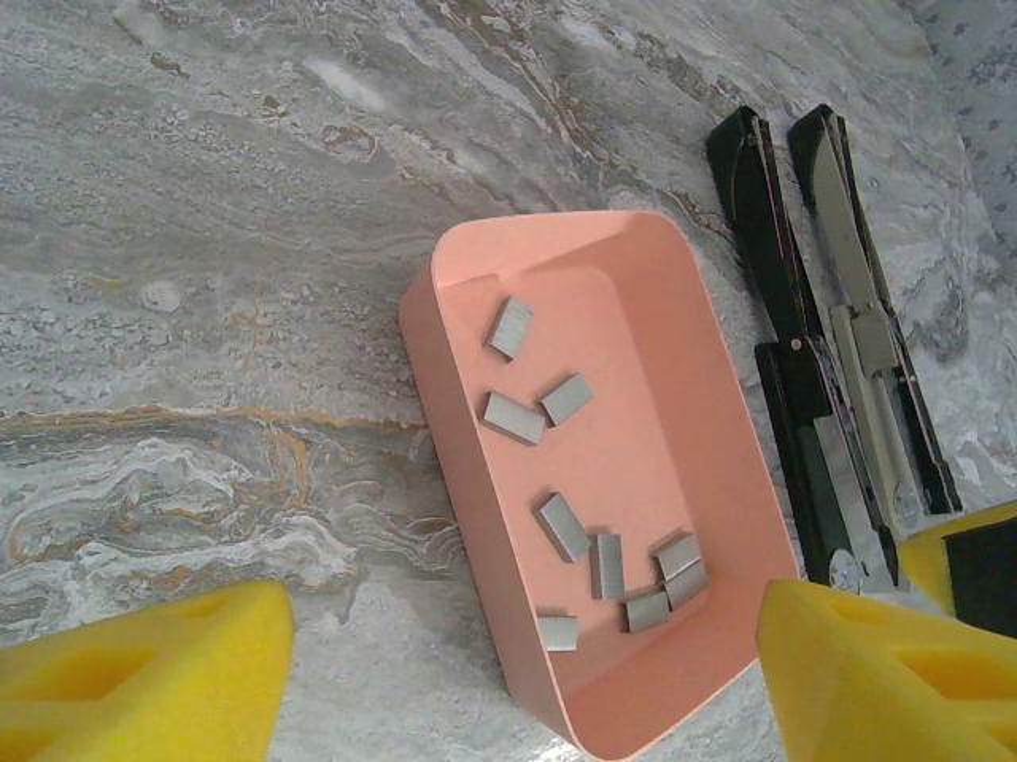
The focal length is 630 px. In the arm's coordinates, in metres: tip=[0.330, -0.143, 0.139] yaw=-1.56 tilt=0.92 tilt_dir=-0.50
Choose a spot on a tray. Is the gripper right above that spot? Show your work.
Tray: pixel (636, 415)
Going straight down, the gripper lands at: (307, 602)
Offset right in the picture ≈ 0.140 m
Offset up in the picture ≈ 0.080 m
Picture right, in the arm's axes = (cos(yaw), sin(yaw)) = (cos(-1.56), sin(-1.56)) = (0.011, -1.000)
Picture up, in the arm's axes = (-sin(yaw), cos(yaw)) = (1.000, 0.011)
Move = offset right × picture right + offset up × picture up = 0.140 × (0.011, -1.000) + 0.080 × (1.000, 0.011) = (0.082, -0.139) m
Goal = tip + move = (0.330, -0.143) + (0.082, -0.139) = (0.412, -0.282) m
Length of the move = √(0.082² + (-0.139)²) = 0.161 m
Lined up (within 0.02 m)? 0.161 ≥ 0.02, so no
